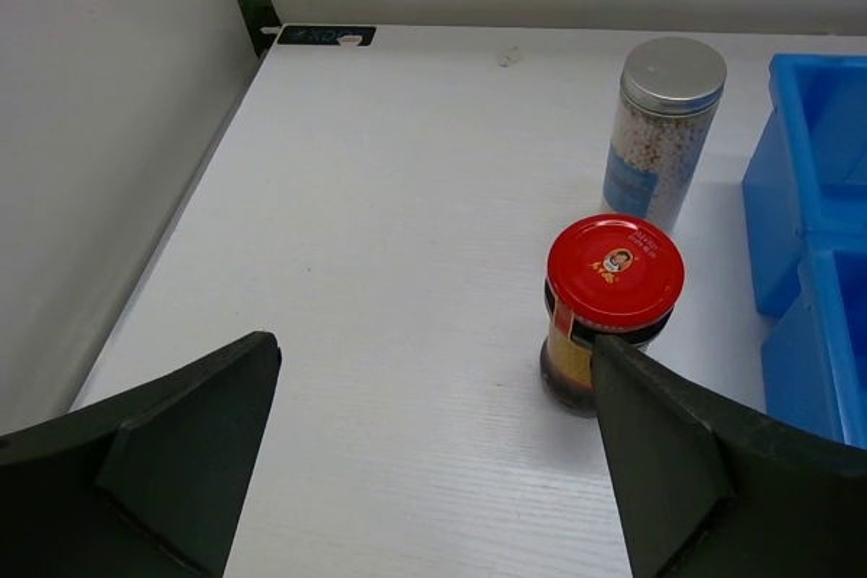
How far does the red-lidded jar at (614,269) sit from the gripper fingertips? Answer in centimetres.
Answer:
15.4 centimetres
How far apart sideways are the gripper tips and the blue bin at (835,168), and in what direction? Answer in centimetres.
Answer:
30.3 centimetres right
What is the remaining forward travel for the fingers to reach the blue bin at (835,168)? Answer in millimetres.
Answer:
266 millimetres
